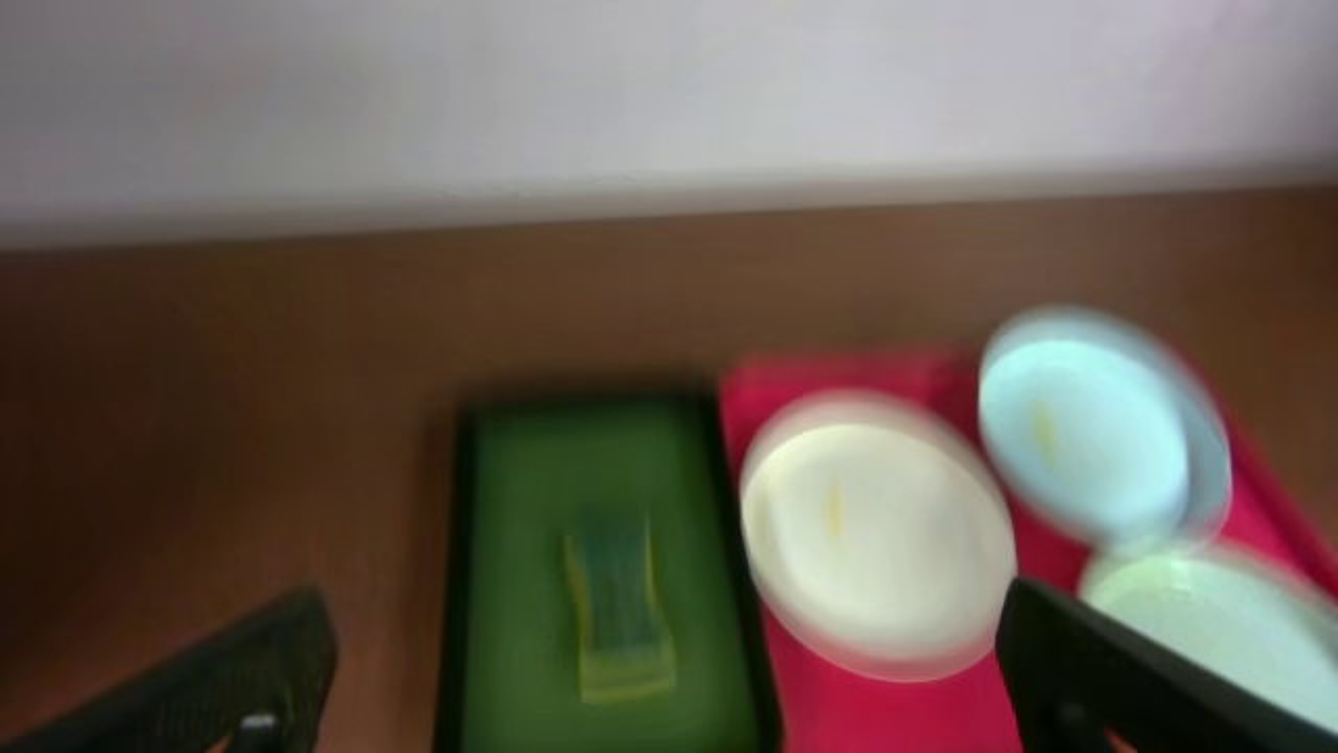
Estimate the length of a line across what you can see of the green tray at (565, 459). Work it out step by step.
Actual span ~ 19.3 cm
Edges: (450, 572), (747, 572)
Apparent span = 747 - 450 = 297 px
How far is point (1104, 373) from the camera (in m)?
0.564
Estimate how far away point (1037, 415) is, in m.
0.537
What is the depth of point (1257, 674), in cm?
42.3
